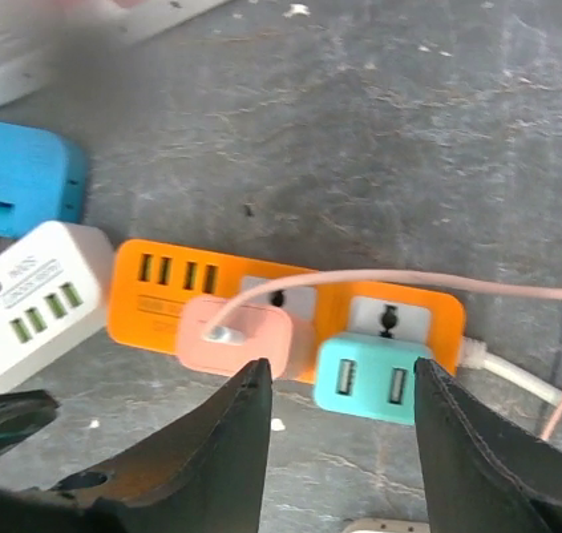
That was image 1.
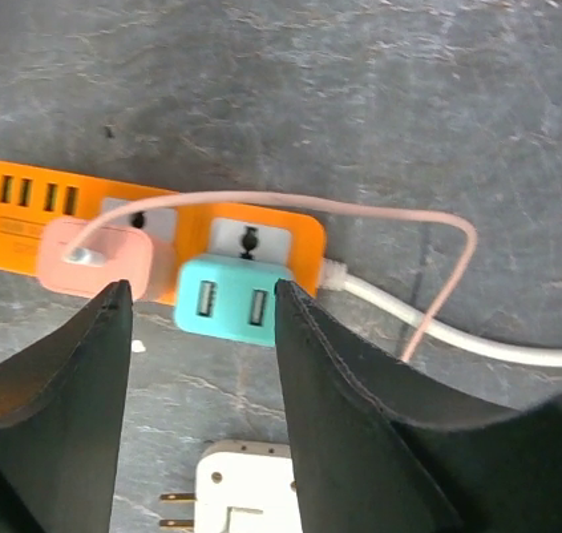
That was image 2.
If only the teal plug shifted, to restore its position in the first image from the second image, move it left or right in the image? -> right
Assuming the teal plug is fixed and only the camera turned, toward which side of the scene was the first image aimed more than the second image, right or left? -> left
